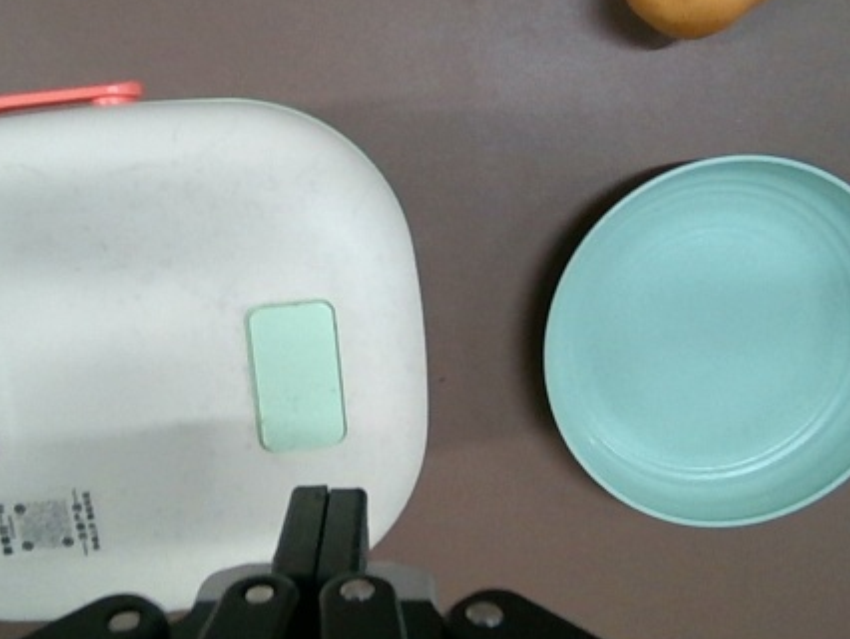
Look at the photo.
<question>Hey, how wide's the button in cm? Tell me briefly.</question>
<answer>About 2.5 cm.</answer>
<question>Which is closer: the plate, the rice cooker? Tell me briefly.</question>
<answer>Going with the rice cooker.</answer>
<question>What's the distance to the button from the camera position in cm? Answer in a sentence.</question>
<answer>It's 22.3 cm away.</answer>
